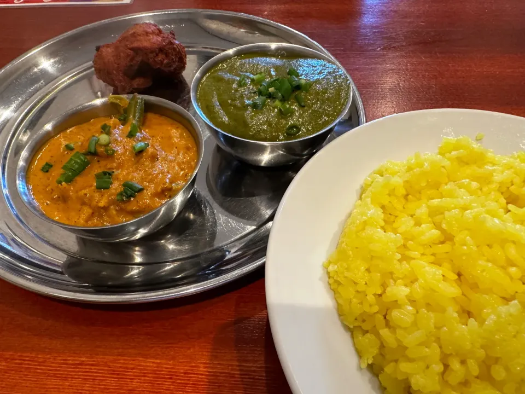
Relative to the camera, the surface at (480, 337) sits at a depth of 19 centimeters.
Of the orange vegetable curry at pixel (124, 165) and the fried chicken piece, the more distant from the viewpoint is the fried chicken piece.
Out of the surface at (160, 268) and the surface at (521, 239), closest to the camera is the surface at (521, 239).
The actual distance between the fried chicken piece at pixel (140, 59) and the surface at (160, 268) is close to 14 centimeters.
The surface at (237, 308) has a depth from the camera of 25 centimeters.
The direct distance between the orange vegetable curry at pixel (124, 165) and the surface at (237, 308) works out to 10 centimeters.
